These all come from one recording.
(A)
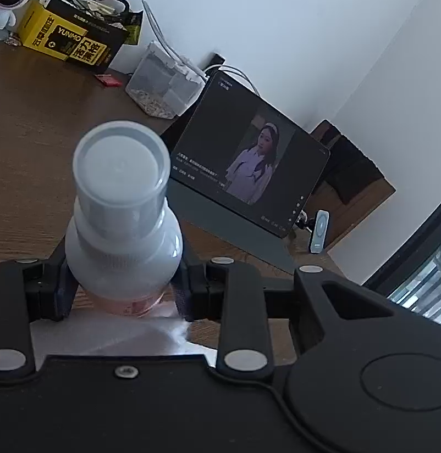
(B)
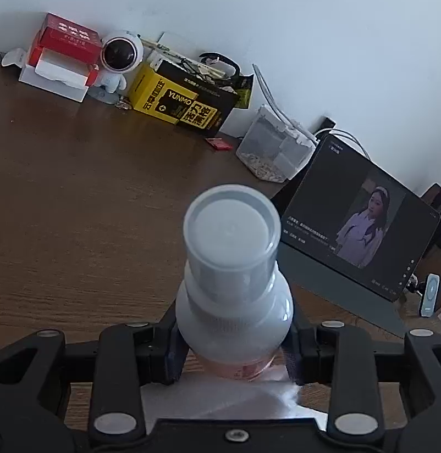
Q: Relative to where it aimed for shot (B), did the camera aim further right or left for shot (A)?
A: right
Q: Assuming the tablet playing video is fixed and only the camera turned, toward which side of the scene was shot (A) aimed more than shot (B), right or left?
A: right
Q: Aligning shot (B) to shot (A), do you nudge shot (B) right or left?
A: left
